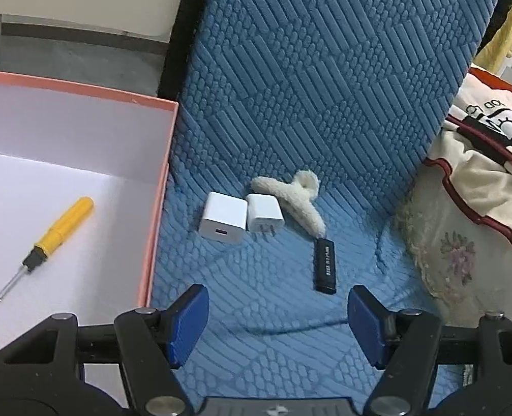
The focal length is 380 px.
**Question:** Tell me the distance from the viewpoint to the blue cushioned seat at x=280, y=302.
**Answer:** 15.6 inches.

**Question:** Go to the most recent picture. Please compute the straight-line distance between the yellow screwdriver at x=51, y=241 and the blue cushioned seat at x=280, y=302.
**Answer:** 9.7 inches.

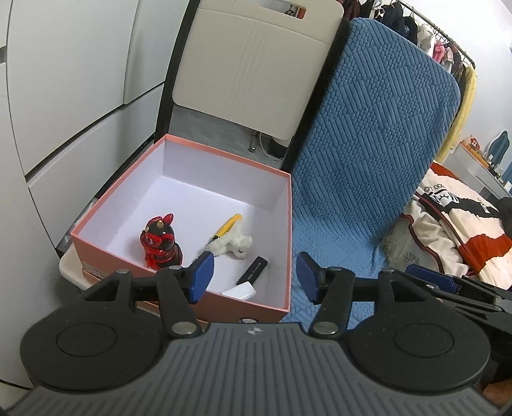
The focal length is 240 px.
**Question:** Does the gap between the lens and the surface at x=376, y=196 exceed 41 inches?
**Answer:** Nope.

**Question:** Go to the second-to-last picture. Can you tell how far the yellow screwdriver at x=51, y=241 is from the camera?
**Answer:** 13.5 inches.

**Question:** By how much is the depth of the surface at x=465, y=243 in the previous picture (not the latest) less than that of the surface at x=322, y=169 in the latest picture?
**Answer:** 4.3 inches.

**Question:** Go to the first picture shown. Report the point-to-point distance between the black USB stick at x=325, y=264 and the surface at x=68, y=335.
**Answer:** 15.4 inches.

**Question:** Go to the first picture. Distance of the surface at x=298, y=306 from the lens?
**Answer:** 15.7 inches.

